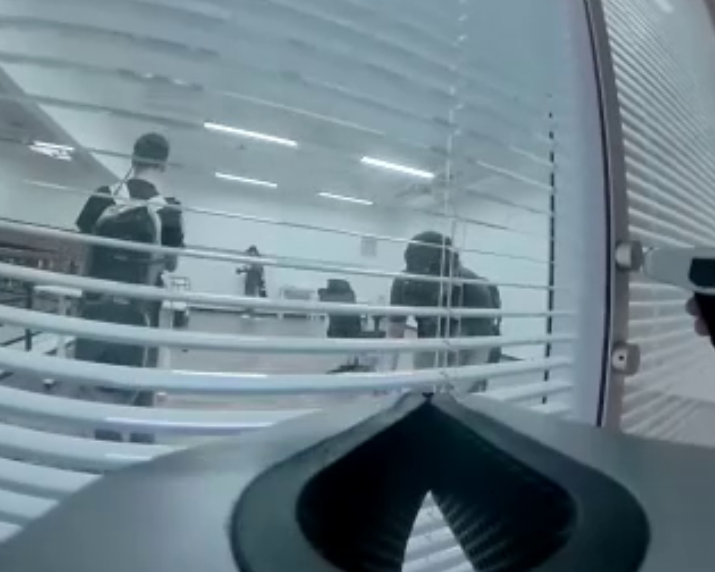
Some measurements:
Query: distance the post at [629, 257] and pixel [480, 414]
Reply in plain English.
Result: Looks like 0.28 metres.
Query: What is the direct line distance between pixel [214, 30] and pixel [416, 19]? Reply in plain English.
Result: I get 0.14 metres.
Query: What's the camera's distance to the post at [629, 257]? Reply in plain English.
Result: Roughly 0.26 metres from the viewpoint.
